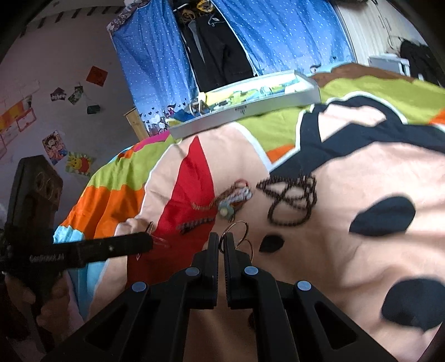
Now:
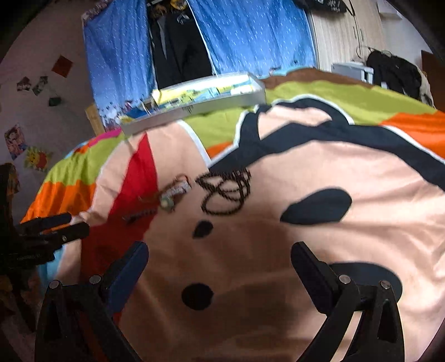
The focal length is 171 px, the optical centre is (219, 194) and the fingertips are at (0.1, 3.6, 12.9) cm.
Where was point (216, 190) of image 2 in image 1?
[281, 197]
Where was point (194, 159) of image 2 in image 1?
[254, 163]
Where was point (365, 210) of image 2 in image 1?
[428, 219]
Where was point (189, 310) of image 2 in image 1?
[255, 335]
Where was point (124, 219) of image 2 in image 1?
[177, 227]
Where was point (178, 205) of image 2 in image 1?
[239, 214]
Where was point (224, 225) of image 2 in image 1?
[293, 238]
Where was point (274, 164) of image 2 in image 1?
[340, 169]
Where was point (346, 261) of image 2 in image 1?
[413, 277]
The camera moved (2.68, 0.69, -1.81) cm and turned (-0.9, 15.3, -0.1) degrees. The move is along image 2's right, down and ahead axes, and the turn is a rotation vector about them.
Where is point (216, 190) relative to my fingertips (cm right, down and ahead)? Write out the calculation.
Same point in image 1: (281, 197)
Lens distortion: too large to triangulate
Depth by eye ≈ 25.4 cm
Right of the camera = (x − centre x) × depth / focal length = (216 − 219) × 25.4 / 171 = -0.4 cm
Down from the camera = (y − centre y) × depth / focal length = (190 − 194) × 25.4 / 171 = -0.6 cm
Offset = (right, down, depth) − fingertips = (-0.4, -0.6, 25.4) − (0.1, 3.6, 12.9) = (-0.5, -4.2, 12.5) cm
Between the fingers? no
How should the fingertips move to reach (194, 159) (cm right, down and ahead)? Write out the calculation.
Same point in image 1: (254, 163)
Lens distortion: too large to triangulate
Depth by eye ≈ 30.7 cm
Right of the camera = (x − centre x) × depth / focal length = (194 − 219) × 30.7 / 171 = -4.5 cm
Down from the camera = (y − centre y) × depth / focal length = (159 − 194) × 30.7 / 171 = -6.3 cm
Offset = (right, down, depth) − fingertips = (-4.5, -6.3, 30.7) − (0.1, 3.6, 12.9) = (-4.6, -9.9, 17.8) cm
Between the fingers? no
